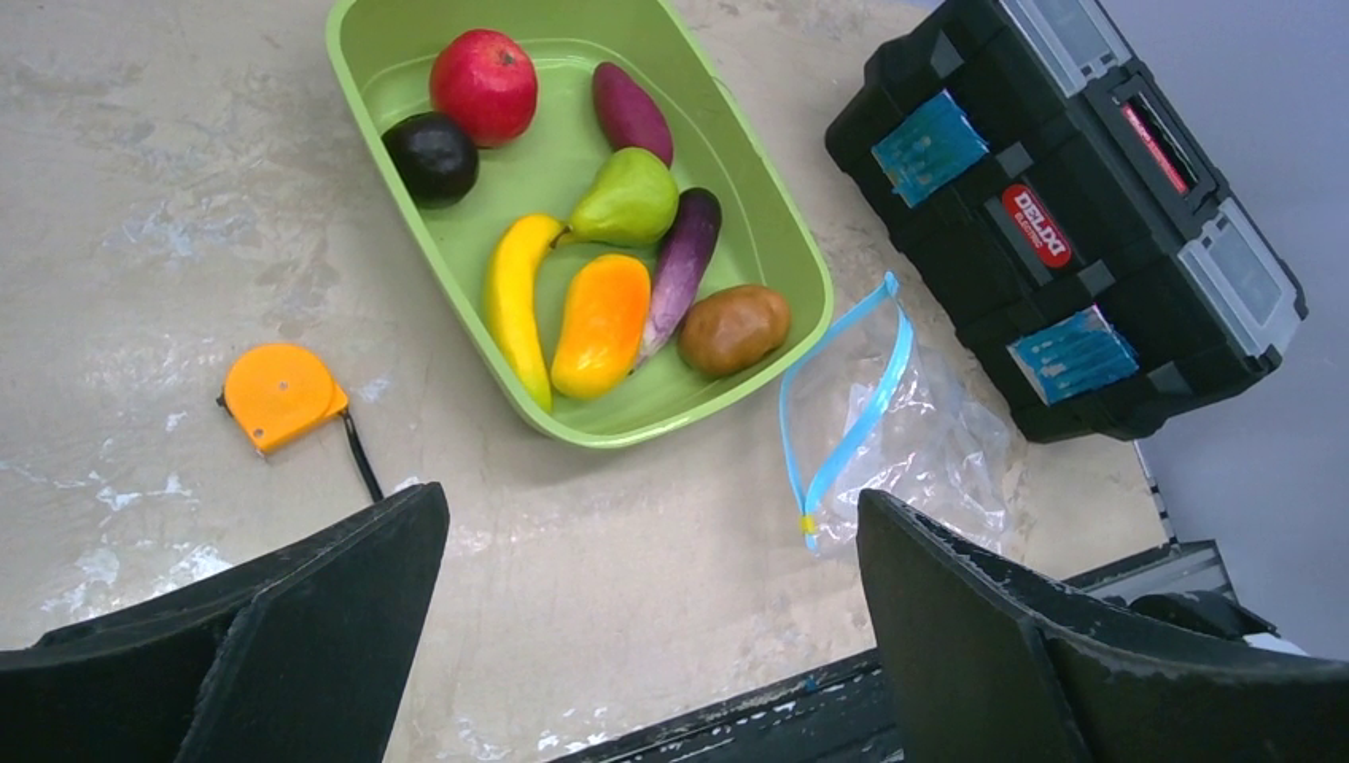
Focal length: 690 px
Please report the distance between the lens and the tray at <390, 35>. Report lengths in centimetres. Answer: 46.2 cm
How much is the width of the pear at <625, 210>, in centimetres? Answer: 6.4 cm
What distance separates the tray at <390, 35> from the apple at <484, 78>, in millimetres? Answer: 68 mm
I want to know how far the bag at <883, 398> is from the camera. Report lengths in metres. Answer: 0.468 m
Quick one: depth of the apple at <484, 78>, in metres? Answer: 0.469 m
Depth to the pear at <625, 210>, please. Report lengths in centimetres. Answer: 49.7 cm
